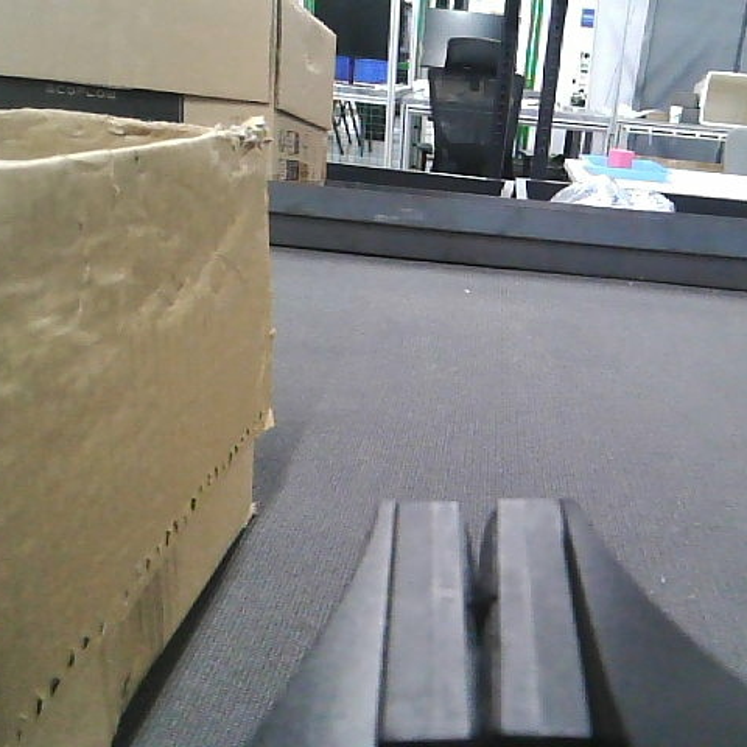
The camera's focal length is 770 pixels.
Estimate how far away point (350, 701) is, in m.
0.073
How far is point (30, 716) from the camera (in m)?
0.208
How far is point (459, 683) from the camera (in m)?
0.076
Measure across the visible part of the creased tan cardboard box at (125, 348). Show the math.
True size ≈ 23.9 cm
Edges: (125, 120), (125, 704)
Size in pixels = 704 - 120 = 584 px
